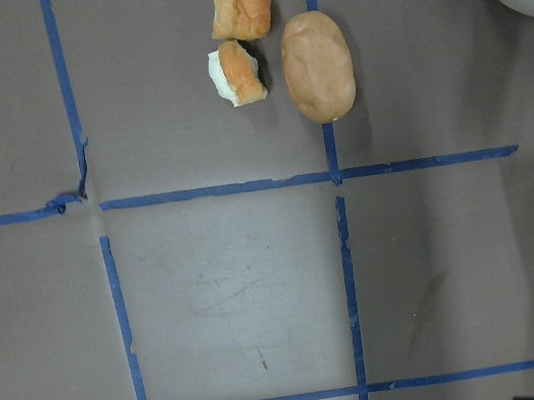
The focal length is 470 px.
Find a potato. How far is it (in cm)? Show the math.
Position in the image: (318, 68)
Edge pixels: (285, 73), (350, 60)
Size in pixels = sqrt((350 - 285)^2 + (73 - 60)^2) = 66 px
True size ≈ 5.7 cm
Depth = focal length * true size / size in pixels = 470 * 5.7 / 66 = 40.6 cm
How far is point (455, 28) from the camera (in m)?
0.439
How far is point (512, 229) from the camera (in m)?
0.485
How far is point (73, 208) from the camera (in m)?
0.460
